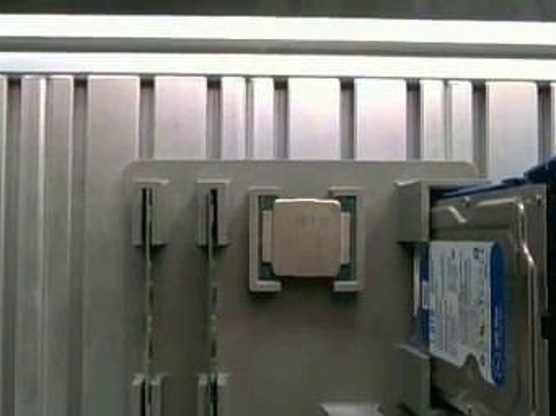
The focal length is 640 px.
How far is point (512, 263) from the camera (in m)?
0.249
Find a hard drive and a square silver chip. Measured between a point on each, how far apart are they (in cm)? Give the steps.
Hard drive: pixel (511, 330), depth ≈ 25.0 cm
Square silver chip: pixel (305, 245), depth ≈ 35.9 cm
Offset in the image plane ≈ 7.2 cm
Depth offset = 35.9 - 25.0 = 10.9 cm
Total distance = sqrt(offset in the image plane^2 + depth offset^2) = sqrt(7.2^2 + 10.9^2) = 13.1 cm
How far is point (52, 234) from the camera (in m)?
0.377
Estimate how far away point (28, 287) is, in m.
0.376
